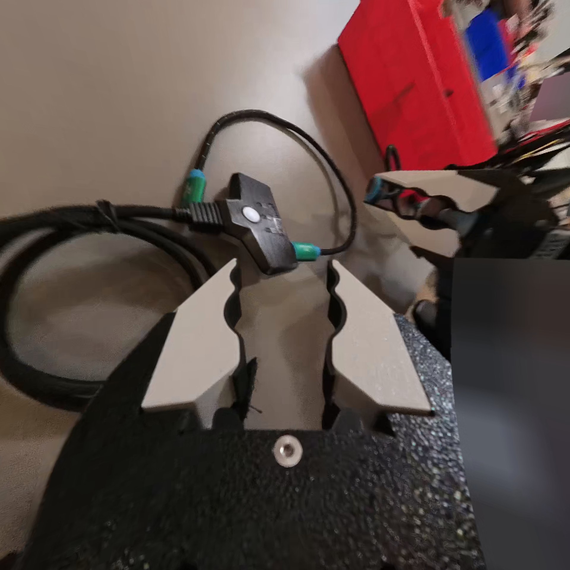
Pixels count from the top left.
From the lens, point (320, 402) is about 23.8 centimetres away.
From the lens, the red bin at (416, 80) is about 32.0 centimetres away.
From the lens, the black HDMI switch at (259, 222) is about 19.2 centimetres away.
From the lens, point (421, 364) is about 7.2 centimetres away.
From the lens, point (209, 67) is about 22.9 centimetres away.
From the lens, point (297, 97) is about 30.0 centimetres away.
